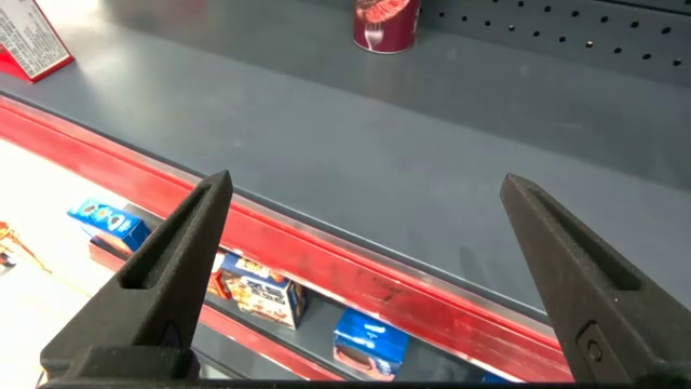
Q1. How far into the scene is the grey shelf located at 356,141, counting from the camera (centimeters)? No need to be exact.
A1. 30 cm

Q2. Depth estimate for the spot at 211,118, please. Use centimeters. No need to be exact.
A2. 31 cm

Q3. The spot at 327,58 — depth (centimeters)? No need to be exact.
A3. 37 cm

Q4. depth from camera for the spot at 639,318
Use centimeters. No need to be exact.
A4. 7 cm

